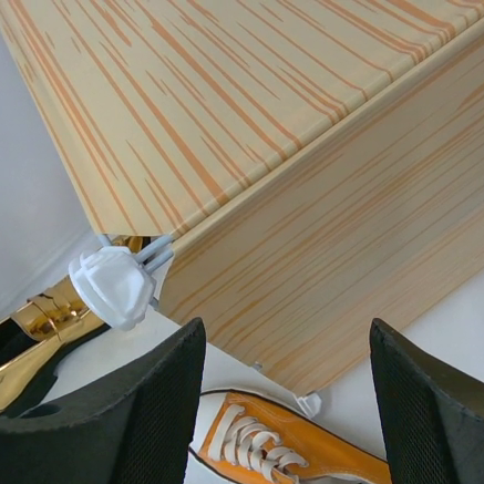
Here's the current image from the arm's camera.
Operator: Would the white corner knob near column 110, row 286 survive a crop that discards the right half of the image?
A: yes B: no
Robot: A
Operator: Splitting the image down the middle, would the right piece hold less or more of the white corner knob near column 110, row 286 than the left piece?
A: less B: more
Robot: A
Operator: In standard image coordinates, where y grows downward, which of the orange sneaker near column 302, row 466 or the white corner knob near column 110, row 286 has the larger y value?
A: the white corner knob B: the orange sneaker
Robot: B
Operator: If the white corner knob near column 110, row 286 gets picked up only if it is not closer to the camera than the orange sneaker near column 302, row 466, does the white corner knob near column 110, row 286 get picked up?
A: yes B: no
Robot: B
